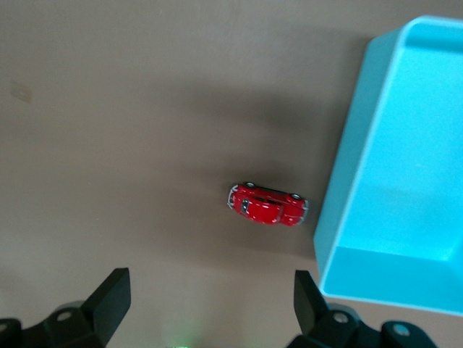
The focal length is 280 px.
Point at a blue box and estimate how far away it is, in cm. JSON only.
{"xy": [389, 231], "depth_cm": 43.2}
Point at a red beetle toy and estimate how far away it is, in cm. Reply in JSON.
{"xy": [264, 206], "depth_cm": 37.2}
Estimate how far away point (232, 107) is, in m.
0.375
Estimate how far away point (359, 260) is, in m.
0.420
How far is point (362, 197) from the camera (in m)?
0.414
